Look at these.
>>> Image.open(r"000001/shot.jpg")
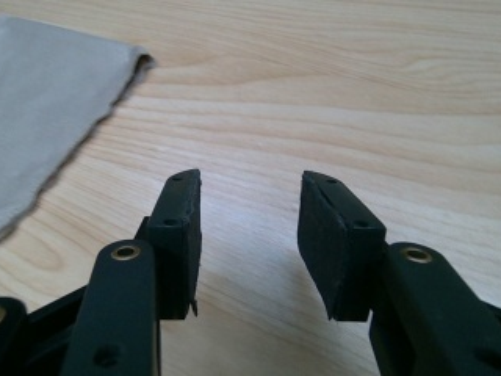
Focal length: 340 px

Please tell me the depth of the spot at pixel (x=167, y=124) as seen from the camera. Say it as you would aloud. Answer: six inches
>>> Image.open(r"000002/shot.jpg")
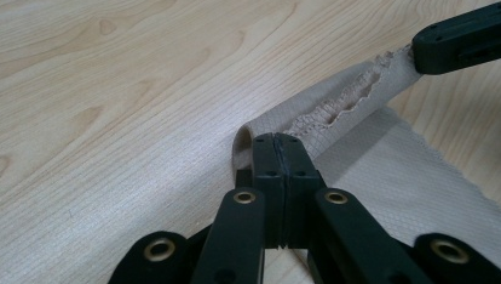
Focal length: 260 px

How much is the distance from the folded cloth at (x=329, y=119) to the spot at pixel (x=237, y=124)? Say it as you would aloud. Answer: three inches
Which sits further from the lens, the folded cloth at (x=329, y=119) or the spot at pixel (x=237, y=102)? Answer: the spot at pixel (x=237, y=102)
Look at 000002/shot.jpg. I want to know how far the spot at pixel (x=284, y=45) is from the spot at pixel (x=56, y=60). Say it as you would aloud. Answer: six inches
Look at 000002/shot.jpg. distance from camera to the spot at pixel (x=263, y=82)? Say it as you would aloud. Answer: seven inches
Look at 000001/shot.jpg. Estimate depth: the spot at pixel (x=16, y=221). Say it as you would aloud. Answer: five inches
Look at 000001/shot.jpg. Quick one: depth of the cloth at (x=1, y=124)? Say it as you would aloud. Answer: seven inches
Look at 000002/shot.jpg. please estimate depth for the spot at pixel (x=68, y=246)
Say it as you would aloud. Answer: five inches
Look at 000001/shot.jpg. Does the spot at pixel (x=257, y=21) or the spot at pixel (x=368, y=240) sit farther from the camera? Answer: the spot at pixel (x=257, y=21)
